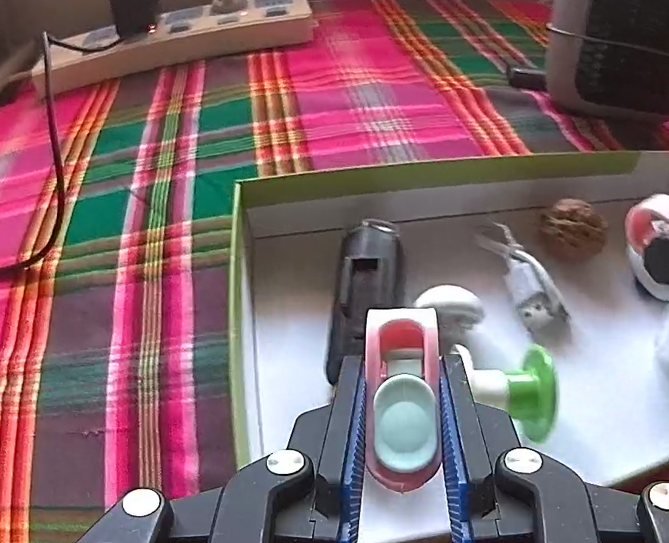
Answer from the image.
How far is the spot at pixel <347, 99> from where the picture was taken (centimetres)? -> About 30.0 cm.
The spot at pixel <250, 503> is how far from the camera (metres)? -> Roughly 0.071 m from the viewpoint.
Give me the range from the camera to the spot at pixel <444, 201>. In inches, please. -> Roughly 8.4 in from the viewpoint.
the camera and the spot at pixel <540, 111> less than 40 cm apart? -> Yes.
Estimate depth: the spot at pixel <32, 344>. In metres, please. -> Its depth is about 0.188 m.
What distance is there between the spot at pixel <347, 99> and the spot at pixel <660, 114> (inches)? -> That's roughly 8.9 in.
